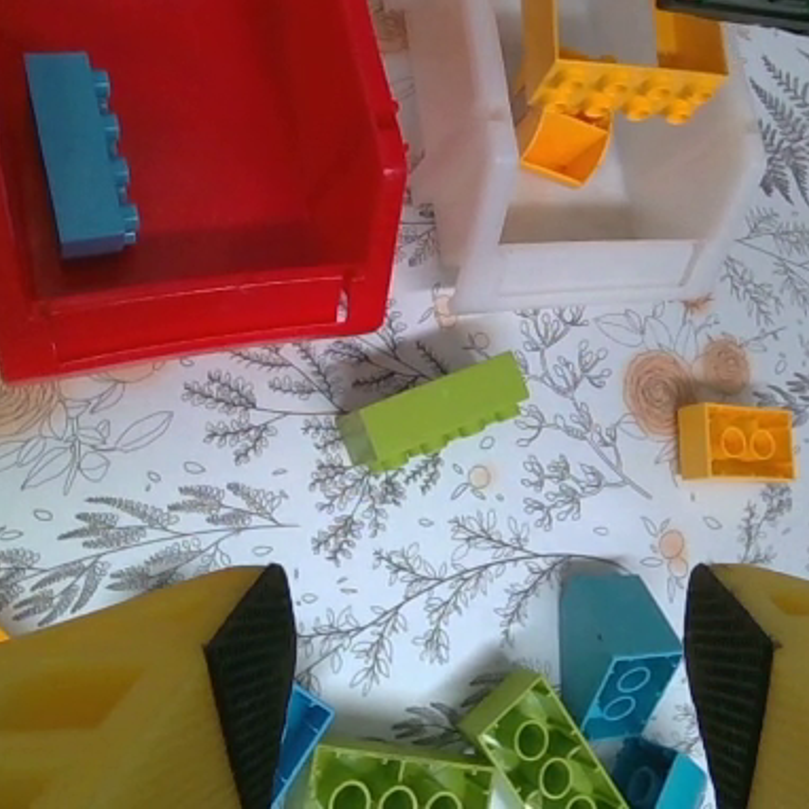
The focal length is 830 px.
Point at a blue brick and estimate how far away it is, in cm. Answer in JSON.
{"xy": [77, 126], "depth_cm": 26.1}
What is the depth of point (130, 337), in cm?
25.1
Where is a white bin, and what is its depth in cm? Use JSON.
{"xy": [566, 246], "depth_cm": 31.1}
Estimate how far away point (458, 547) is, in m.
0.314
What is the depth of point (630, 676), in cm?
30.4
